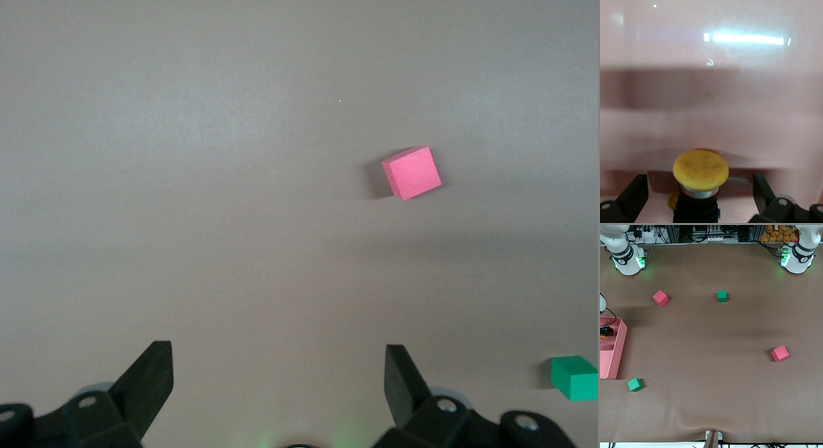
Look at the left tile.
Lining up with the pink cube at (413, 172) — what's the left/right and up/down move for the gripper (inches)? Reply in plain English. 6.6 inches to the right and 4.4 inches up to line up with the pink cube at (413, 172).
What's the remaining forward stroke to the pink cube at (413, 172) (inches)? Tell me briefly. Around 14.2 inches forward.
